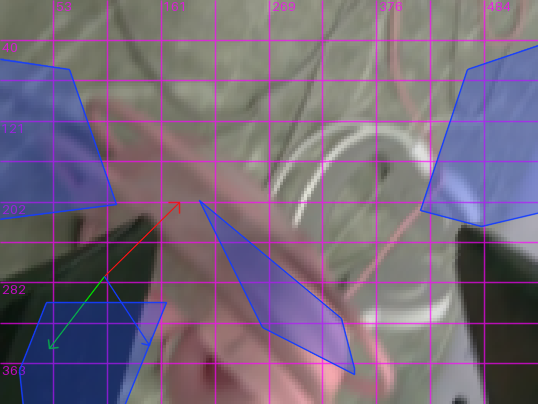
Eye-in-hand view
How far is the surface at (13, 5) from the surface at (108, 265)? About 18.6 centimetres
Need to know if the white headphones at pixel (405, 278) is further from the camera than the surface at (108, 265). Yes
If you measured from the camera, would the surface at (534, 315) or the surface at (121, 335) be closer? The surface at (534, 315)
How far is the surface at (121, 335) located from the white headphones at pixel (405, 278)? About 41.3 centimetres
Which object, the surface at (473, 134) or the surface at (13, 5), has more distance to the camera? The surface at (473, 134)
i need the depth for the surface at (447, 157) About 62.1 centimetres
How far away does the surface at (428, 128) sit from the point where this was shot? About 56.7 centimetres
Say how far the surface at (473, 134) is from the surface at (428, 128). About 12.2 centimetres
